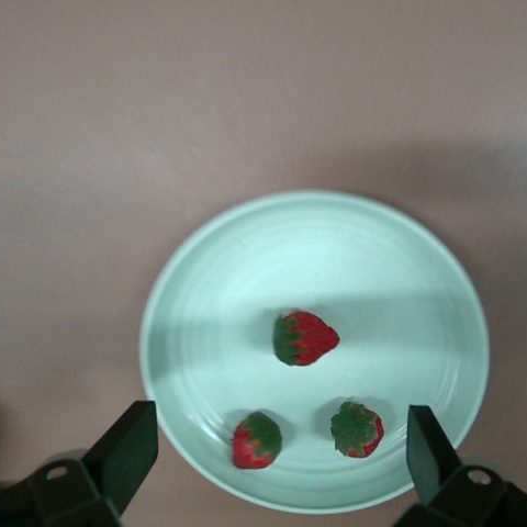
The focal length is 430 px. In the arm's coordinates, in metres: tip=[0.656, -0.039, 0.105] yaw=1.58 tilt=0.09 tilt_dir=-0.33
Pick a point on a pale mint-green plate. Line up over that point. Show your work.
Pale mint-green plate: at (339, 257)
Spot straight below the gripper: (295, 357)
Offset right in the image ≈ 0.025 m
Offset up in the image ≈ 0.053 m
Image right, in the arm's axes = (cos(yaw), sin(yaw)) = (cos(1.58), sin(1.58)) = (-0.009, 1.000)
Image up, in the arm's axes = (-sin(yaw), cos(yaw)) = (-1.000, -0.009)
Move = offset right * image right + offset up * image up = 0.025 * (-0.009, 1.000) + 0.053 * (-1.000, -0.009) = (-0.053, 0.025) m
Target = tip + move = (0.656, -0.039) + (-0.053, 0.025) = (0.603, -0.014) m
Length of the move = sqrt((-0.053)^2 + 0.025^2) = 0.059 m
Lined up before the move (within 0.02 m)? 0.059 >= 0.02, so no
